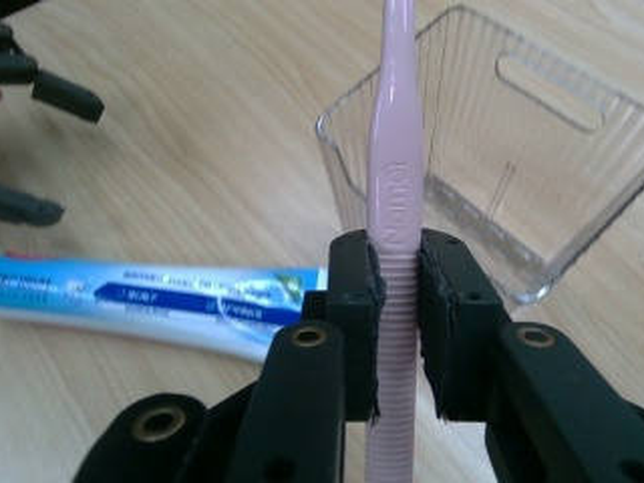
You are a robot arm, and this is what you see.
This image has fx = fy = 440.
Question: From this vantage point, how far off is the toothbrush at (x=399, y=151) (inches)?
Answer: 3.7

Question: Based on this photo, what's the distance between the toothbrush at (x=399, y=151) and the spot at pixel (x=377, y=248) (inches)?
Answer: 0.9

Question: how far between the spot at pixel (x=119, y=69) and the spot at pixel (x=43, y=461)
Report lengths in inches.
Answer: 11.5

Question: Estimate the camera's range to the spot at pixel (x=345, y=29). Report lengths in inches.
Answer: 14.4

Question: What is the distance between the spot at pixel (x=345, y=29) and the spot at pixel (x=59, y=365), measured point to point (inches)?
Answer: 12.6

